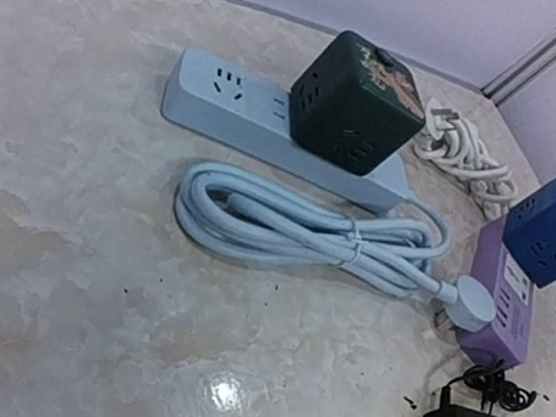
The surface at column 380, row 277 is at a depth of 30 centimeters.
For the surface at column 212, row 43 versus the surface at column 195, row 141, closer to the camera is the surface at column 195, row 141.
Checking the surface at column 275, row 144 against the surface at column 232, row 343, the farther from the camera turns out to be the surface at column 275, row 144.
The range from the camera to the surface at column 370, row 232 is 29 centimeters.
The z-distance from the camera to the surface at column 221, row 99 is 27 centimeters.
